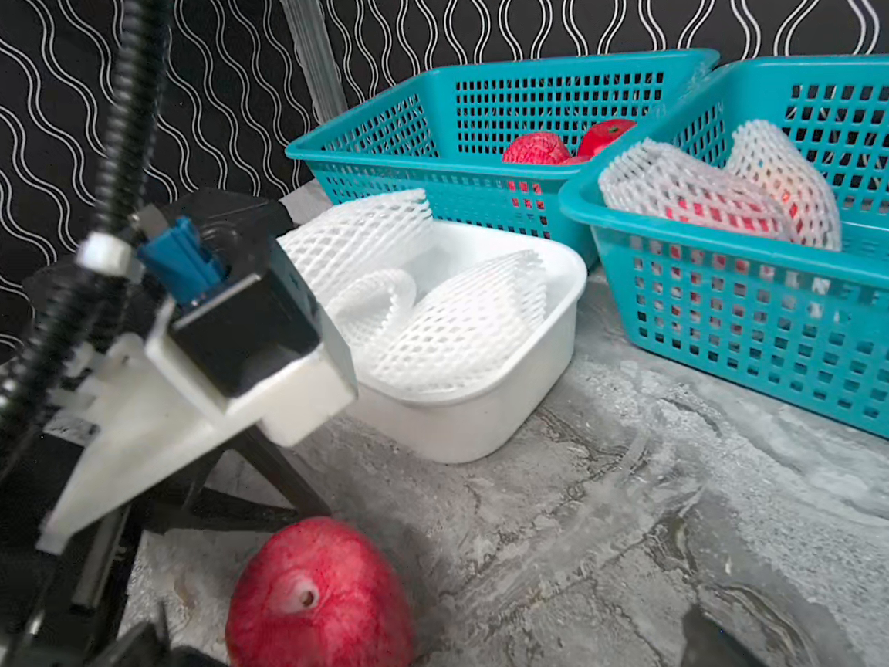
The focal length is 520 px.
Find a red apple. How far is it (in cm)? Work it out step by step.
Location: (316, 616)
Edge pixels: (244, 571), (409, 661)
Apparent span = sqrt((409 - 244)**2 + (661 - 571)**2) = 188 px
Physical span ~ 7.4 cm
Distance from the camera = focal length * physical span / apparent span = 520 * 7.4 / 188 = 20.5 cm
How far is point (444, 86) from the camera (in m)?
0.640
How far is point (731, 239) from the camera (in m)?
0.233
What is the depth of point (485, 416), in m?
0.283
